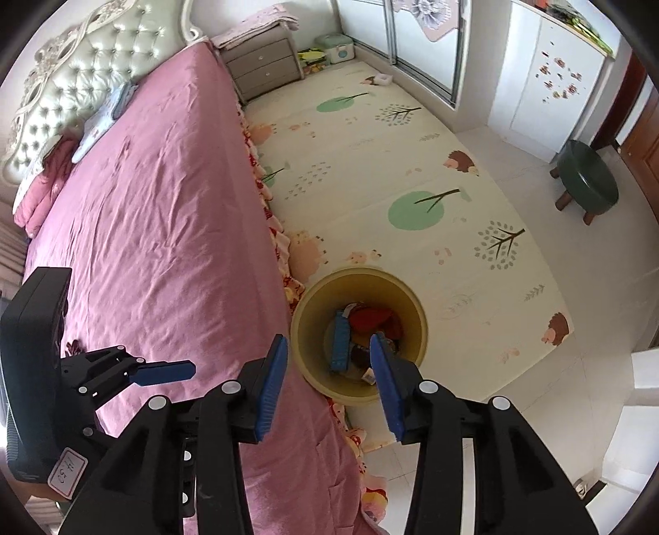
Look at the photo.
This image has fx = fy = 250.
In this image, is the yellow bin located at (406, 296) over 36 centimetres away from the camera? Yes.
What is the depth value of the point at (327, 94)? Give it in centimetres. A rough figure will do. 115 centimetres.
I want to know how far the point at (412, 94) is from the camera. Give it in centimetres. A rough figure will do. 104 centimetres.
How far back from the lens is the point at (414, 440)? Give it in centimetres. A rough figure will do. 7 centimetres.
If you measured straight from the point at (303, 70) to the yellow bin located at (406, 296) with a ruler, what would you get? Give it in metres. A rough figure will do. 1.57 metres.
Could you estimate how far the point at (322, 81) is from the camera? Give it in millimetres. 1218 millimetres.
